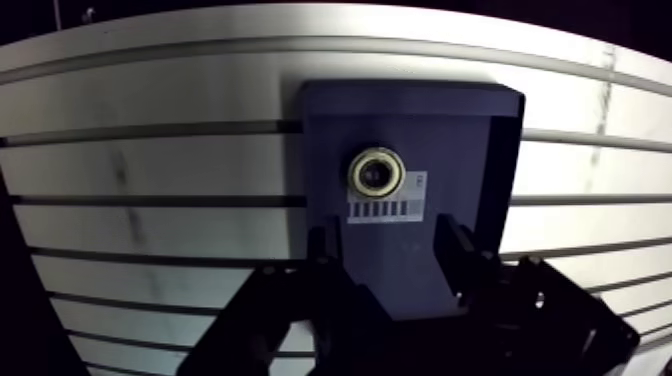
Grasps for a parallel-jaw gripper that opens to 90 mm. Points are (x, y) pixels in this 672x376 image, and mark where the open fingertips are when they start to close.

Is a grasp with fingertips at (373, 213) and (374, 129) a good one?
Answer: Yes

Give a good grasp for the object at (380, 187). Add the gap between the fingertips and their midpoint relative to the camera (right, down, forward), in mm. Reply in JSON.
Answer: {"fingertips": [[333, 189], [417, 156]], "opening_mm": 55, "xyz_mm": [33, -11, 231]}

